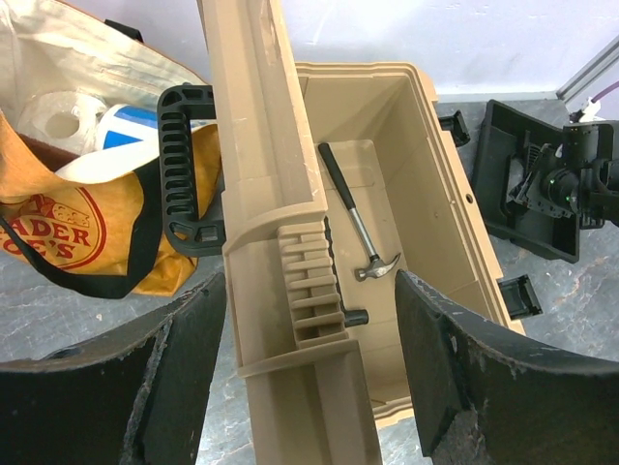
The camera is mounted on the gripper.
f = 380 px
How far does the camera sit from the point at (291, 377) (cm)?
14.7
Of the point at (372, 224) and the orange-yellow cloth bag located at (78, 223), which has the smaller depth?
orange-yellow cloth bag located at (78, 223)
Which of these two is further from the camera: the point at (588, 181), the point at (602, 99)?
point at (602, 99)
